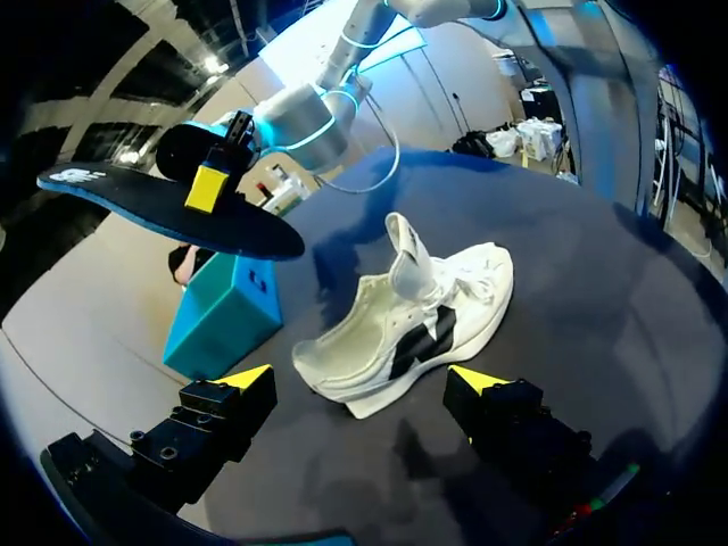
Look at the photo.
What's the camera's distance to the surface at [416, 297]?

21.9 centimeters

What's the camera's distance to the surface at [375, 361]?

22.1 centimeters

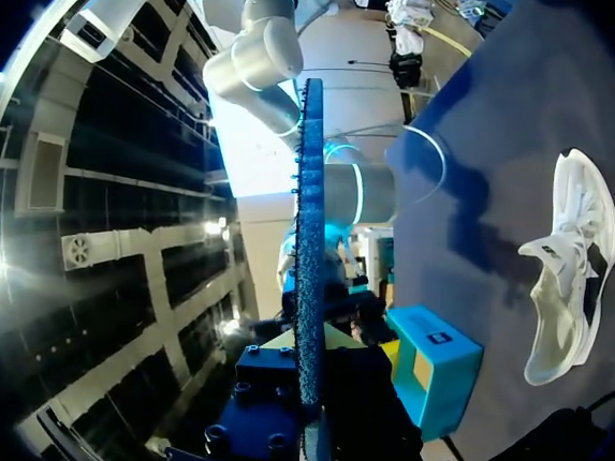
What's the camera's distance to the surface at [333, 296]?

21.4 centimeters

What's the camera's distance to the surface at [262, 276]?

253.5 centimeters

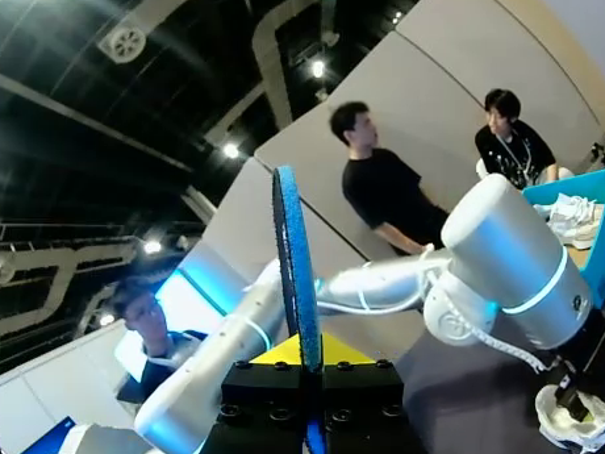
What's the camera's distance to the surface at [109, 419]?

181.4 centimeters

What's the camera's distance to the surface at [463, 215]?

22.7 centimeters

